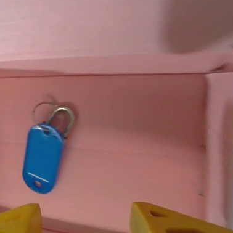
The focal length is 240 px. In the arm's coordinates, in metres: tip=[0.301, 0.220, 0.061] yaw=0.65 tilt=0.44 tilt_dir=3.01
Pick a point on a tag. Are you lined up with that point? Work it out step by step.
Tag: pixel (44, 156)
Where the gripper would land: (112, 173)
Error right in the image: about -0.038 m
Error up in the image: about 0.009 m
Image right, in the arm's axes = (cos(yaw), sin(yaw)) = (cos(0.65), sin(0.65)) = (0.796, 0.605)
Image up, in the arm's axes = (-sin(yaw), cos(yaw)) = (-0.605, 0.796)
Move = error right * image right + error up * image up = -0.038 * (0.796, 0.605) + 0.009 * (-0.605, 0.796) = (-0.036, -0.016) m
Target = tip + move = (0.301, 0.220) + (-0.036, -0.016) = (0.265, 0.204) m
Length of the move = sqrt((-0.036)^2 + (-0.016)^2) = 0.039 m
Lined up (within 0.02 m)? 0.039 >= 0.02, so no
